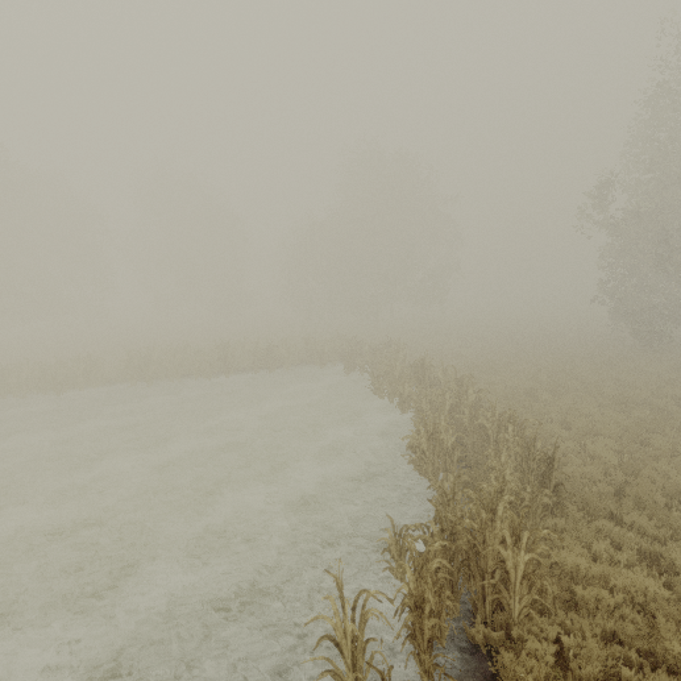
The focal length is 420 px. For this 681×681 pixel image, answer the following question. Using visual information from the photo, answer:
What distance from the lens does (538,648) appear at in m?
5.72

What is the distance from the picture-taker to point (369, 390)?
21230 millimetres

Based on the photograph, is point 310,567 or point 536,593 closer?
point 536,593

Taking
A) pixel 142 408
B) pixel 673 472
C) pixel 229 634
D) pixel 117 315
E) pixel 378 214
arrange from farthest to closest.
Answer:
1. pixel 117 315
2. pixel 378 214
3. pixel 142 408
4. pixel 673 472
5. pixel 229 634

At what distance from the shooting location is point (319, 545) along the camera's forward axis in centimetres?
928

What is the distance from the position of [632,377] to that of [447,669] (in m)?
18.4

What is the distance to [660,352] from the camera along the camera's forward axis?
82.9 ft

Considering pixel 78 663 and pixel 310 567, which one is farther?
pixel 310 567

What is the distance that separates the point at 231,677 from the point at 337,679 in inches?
71.6

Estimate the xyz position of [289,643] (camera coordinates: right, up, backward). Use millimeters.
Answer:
(-807, -4838, -6785)

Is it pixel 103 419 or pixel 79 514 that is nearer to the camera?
pixel 79 514

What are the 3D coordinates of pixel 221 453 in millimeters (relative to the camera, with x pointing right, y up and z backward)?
(-4083, -3921, -14807)

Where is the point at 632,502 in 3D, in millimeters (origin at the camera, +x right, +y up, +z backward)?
(6540, -3609, -9173)

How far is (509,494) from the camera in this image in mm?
7945

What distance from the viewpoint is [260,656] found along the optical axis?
6594mm

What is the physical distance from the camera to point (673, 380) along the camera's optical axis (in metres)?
19.5

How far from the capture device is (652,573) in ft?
24.1

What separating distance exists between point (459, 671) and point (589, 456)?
8.03 m

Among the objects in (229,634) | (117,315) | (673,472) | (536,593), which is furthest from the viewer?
(117,315)

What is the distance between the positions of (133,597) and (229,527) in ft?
8.32

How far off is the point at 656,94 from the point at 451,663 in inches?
1037
